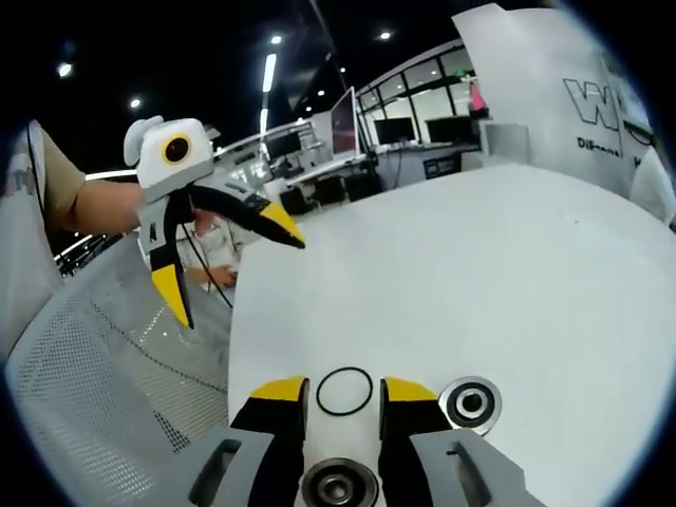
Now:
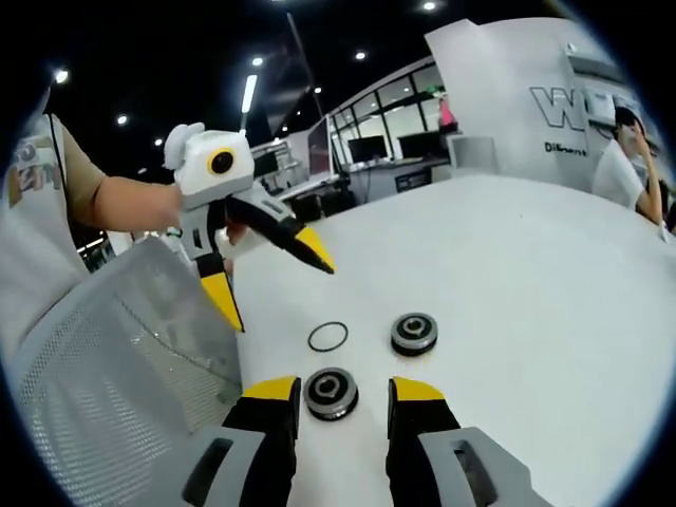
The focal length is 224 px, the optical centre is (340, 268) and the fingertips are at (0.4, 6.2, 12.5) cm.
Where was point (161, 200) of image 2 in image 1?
[129, 197]
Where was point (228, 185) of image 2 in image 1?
[186, 173]
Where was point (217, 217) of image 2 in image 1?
[181, 208]
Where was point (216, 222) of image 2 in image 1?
[182, 214]
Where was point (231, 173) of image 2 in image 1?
[188, 160]
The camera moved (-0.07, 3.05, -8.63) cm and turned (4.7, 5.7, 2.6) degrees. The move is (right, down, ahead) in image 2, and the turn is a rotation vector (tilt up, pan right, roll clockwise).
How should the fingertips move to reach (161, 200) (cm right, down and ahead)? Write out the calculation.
Match in image 1: (129, 197)
Lens distortion: too large to triangulate
Depth ≈ 19.0 cm
Right of the camera ≈ -21.0 cm
Down from the camera ≈ -8.0 cm
From the fingertips = (right, down, depth) - fingertips = (-21.0, -8.0, 19.0) - (0.4, 6.2, 12.5) = (-21.4, -14.2, 6.5) cm
If I closed now, would that point be between the fingertips? no
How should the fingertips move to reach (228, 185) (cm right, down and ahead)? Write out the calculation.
Match in image 1: (186, 173)
Lens distortion: too large to triangulate
Depth ≈ 18.4 cm
Right of the camera ≈ -10.7 cm
Down from the camera ≈ -7.9 cm
From the fingertips = (right, down, depth) - fingertips = (-10.7, -7.9, 18.4) - (0.4, 6.2, 12.5) = (-11.1, -14.1, 5.9) cm
If I closed now, would that point be between the fingertips? no
